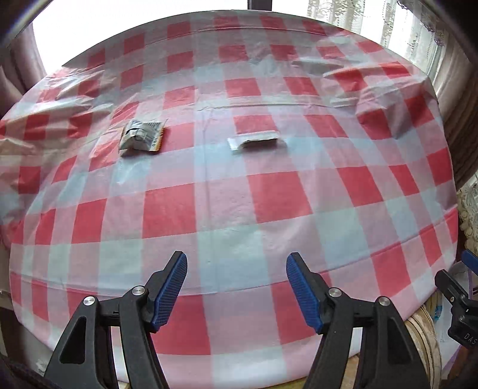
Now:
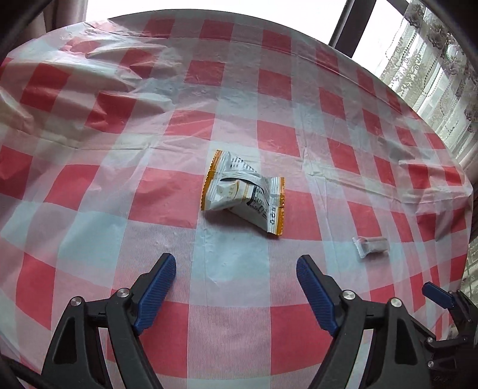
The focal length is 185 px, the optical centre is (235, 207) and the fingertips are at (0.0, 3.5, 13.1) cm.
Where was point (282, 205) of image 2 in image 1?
[161, 134]
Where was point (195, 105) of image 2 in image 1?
[127, 100]
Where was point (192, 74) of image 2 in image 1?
[124, 82]
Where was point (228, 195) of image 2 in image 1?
[125, 139]
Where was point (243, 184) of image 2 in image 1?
[131, 130]
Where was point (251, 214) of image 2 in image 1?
[140, 145]
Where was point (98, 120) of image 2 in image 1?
[73, 133]
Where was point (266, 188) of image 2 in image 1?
[150, 129]
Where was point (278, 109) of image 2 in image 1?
[182, 77]
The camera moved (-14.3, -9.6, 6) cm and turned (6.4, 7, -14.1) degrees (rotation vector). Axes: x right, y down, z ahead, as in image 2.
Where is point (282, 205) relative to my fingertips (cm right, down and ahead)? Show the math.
Match in image 1: (161, 134)
Lens distortion: too large to triangulate
Estimated depth ≈ 15.9 cm
Right of the camera = (x - centre x) * depth / focal length = (282 - 235) * 15.9 / 185 = 4.0 cm
Down from the camera = (y - centre y) * depth / focal length = (205 - 207) * 15.9 / 185 = -0.2 cm
From the fingertips = (right, down, depth) - fingertips = (4.0, -0.2, 15.9) - (0.0, 3.5, 13.1) = (4.0, -3.7, 2.8) cm
Between the fingers? no
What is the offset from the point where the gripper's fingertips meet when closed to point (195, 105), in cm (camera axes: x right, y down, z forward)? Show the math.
Match in image 1: (127, 100)
Lens distortion: too large to triangulate
Estimated depth ≈ 22.2 cm
Right of the camera ≈ -5.5 cm
Down from the camera ≈ -13.9 cm
From the fingertips = (right, down, depth) - fingertips = (-5.5, -13.9, 22.2) - (0.0, 3.5, 13.1) = (-5.5, -17.4, 9.1) cm
Between the fingers? no
